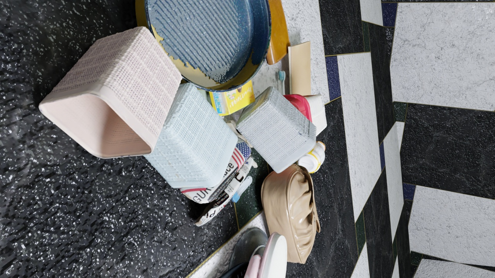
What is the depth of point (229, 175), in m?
0.528
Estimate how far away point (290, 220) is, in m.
0.698
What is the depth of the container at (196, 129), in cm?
45.8
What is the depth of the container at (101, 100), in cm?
37.7
